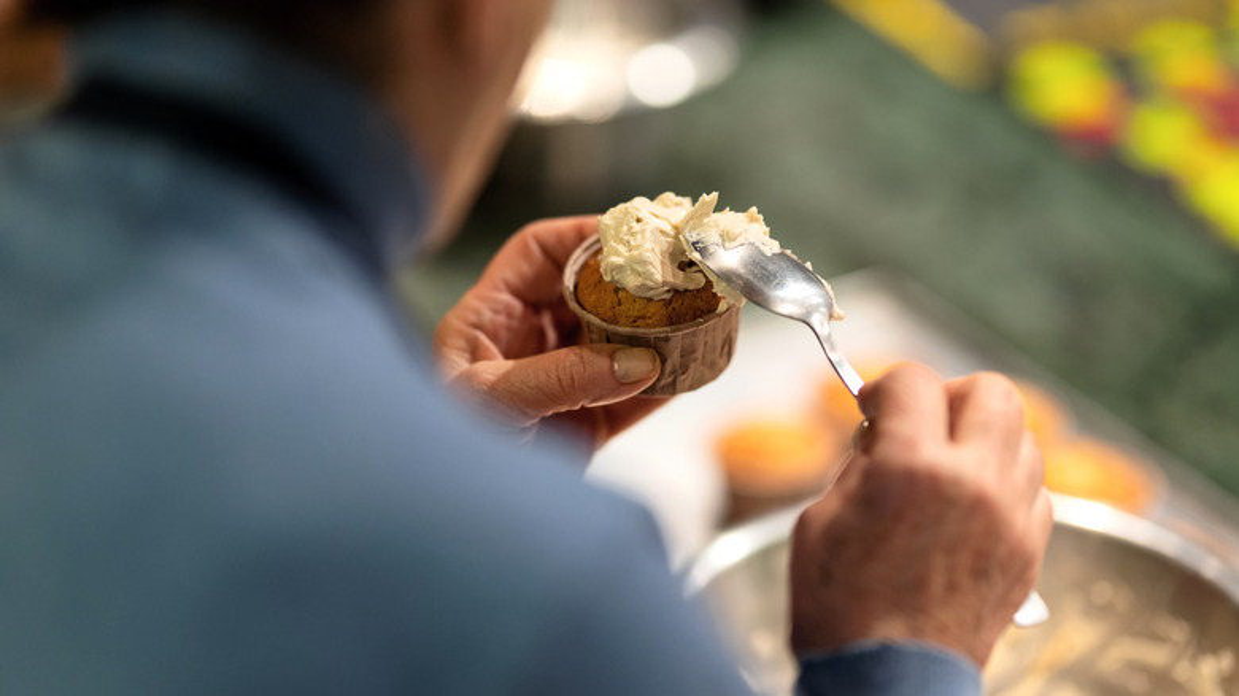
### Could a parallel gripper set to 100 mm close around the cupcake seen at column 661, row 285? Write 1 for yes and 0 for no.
1

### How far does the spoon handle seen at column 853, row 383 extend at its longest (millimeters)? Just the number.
134

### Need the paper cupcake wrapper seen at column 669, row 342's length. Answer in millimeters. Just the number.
67

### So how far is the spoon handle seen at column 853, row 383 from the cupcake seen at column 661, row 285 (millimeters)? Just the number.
78

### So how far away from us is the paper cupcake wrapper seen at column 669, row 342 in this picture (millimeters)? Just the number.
669

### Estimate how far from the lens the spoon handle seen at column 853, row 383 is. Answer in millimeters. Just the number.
642

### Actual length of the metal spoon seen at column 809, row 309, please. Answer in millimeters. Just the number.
180

